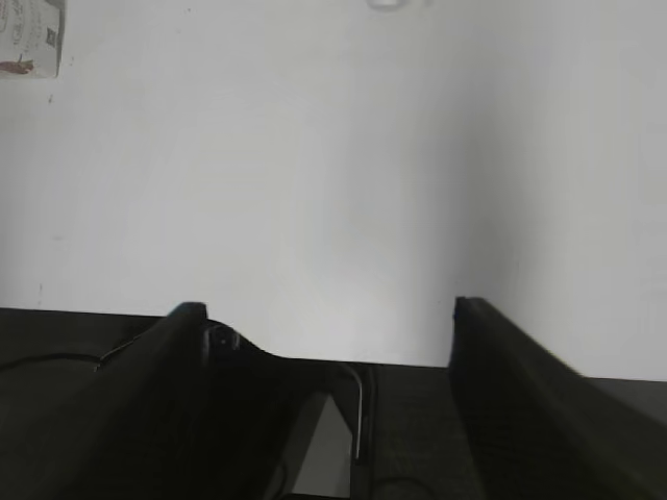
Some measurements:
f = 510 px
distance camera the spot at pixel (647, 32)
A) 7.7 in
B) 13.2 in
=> B
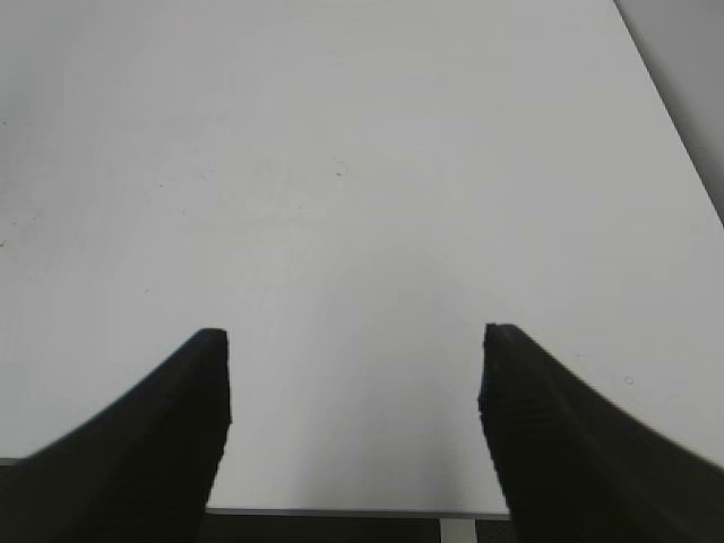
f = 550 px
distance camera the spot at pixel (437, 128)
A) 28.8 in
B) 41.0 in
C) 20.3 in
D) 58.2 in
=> C
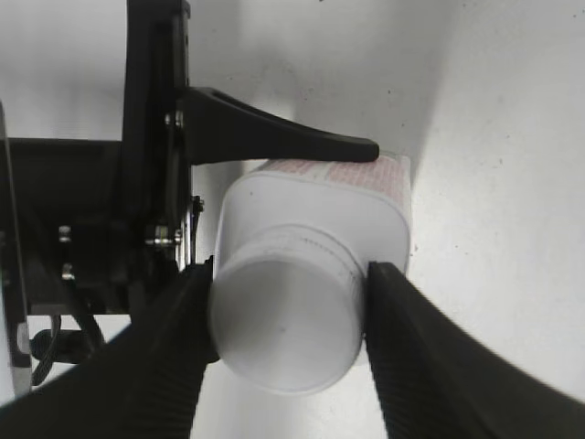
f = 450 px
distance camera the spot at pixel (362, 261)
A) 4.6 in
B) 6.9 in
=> A
